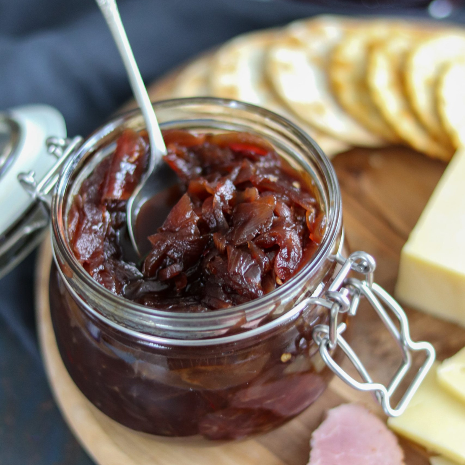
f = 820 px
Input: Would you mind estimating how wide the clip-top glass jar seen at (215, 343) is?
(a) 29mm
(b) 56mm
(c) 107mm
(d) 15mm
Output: (c)
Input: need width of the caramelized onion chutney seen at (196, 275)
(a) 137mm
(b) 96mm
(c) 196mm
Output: (b)
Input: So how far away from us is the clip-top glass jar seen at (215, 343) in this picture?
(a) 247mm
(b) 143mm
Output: (a)
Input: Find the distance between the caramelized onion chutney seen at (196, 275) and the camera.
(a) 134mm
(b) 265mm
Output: (b)
